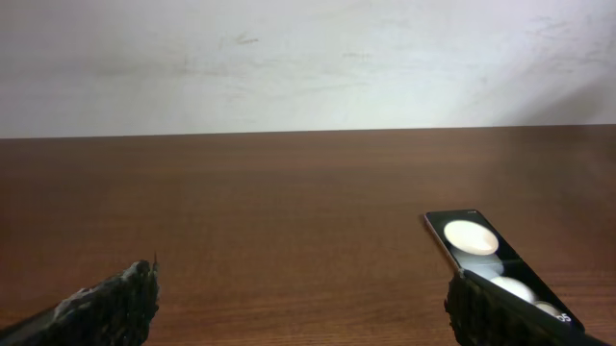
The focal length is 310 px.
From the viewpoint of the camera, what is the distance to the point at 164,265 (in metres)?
0.322

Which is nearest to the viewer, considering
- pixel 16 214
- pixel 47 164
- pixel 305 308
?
pixel 305 308

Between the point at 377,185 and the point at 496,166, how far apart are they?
0.695 feet

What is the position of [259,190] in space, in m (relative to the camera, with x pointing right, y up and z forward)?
(-0.069, -0.024, 0.442)

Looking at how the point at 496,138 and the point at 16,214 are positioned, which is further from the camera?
the point at 496,138

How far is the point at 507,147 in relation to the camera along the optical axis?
0.566m

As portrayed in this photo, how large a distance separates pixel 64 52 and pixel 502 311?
0.677 metres

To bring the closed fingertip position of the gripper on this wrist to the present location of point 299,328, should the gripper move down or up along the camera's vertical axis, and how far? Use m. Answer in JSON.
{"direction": "down", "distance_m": 0.097}

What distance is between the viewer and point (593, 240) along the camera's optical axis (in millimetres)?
358

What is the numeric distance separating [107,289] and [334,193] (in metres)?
0.373

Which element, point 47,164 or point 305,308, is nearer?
point 305,308

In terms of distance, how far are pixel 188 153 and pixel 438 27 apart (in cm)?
48.9

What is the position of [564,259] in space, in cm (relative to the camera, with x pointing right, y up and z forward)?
(27.5, -9.2, 33.2)

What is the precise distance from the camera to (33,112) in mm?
563

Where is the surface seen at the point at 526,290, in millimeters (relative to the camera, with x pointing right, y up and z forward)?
(208, -111, 294)

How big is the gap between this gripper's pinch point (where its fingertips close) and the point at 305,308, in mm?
204

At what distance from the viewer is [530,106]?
0.634 meters

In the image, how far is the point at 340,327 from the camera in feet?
0.867

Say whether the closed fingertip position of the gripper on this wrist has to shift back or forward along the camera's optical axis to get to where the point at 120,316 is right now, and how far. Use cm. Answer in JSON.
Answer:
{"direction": "back", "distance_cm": 1.7}

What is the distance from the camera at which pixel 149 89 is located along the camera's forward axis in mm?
560

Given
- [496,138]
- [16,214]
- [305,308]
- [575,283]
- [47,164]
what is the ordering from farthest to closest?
[496,138]
[47,164]
[16,214]
[575,283]
[305,308]

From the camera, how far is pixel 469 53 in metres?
0.572

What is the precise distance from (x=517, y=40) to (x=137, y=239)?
0.695 m

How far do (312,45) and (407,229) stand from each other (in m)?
0.355

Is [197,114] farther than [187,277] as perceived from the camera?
Yes

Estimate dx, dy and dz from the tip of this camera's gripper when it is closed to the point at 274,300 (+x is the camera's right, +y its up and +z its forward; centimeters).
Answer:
(-3.0, -8.3, 19.2)

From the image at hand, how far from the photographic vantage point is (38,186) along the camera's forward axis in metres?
0.447
